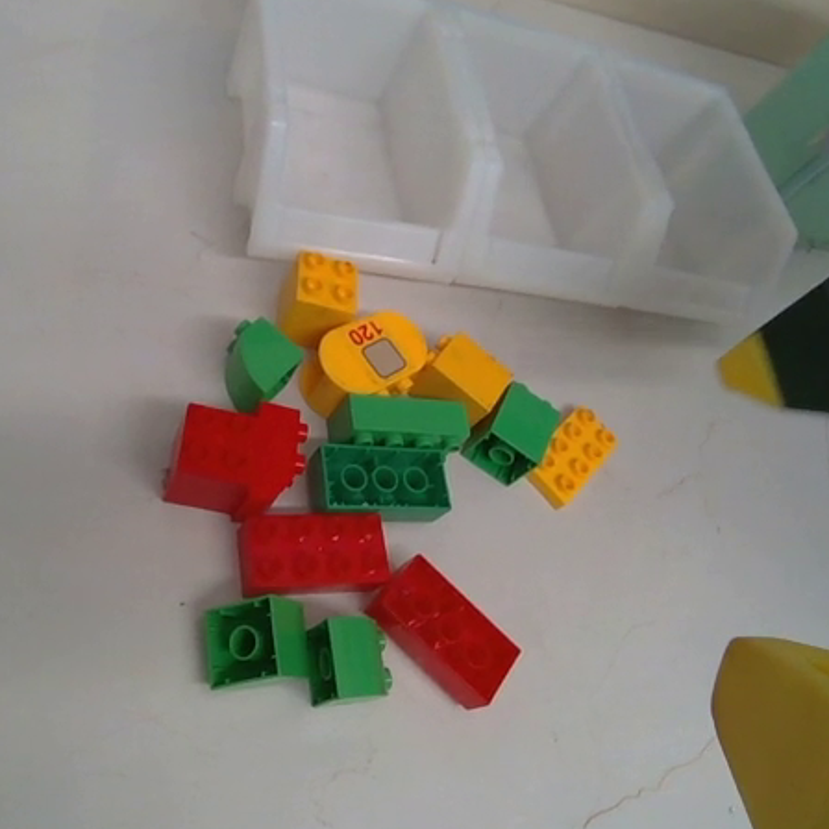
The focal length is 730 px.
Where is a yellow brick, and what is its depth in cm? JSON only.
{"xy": [319, 296], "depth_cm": 35.8}
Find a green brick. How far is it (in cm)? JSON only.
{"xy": [417, 422], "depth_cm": 35.4}
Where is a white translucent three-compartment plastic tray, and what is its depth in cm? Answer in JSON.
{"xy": [430, 141], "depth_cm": 42.9}
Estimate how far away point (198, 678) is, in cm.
29.4
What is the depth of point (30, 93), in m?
0.399
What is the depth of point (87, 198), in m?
0.381
